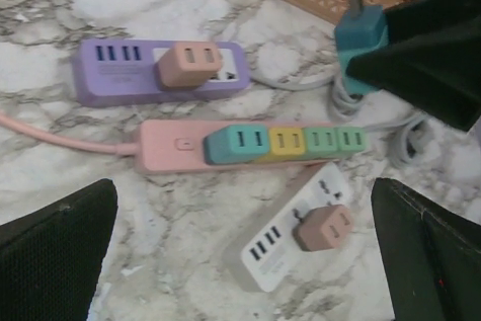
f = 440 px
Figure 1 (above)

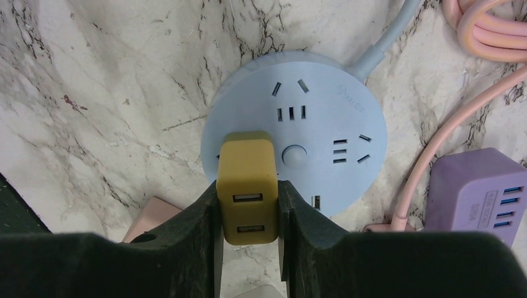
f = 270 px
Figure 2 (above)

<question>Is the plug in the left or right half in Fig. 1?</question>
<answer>Right</answer>
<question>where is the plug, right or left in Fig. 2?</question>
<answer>Right</answer>
